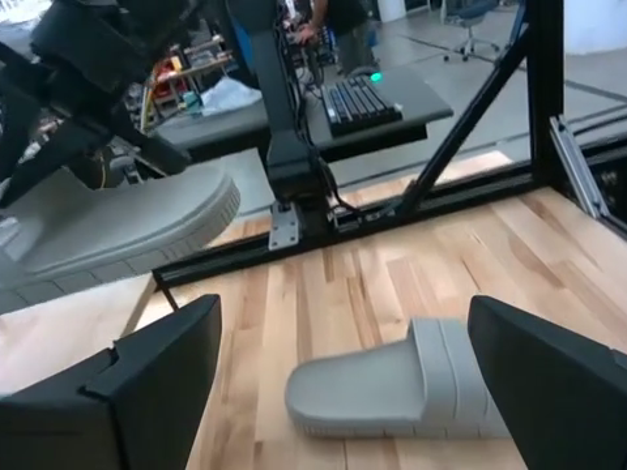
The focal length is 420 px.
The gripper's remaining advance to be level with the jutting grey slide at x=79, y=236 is sixteen centimetres.
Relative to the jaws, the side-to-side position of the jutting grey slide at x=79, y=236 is sixteen centimetres left.
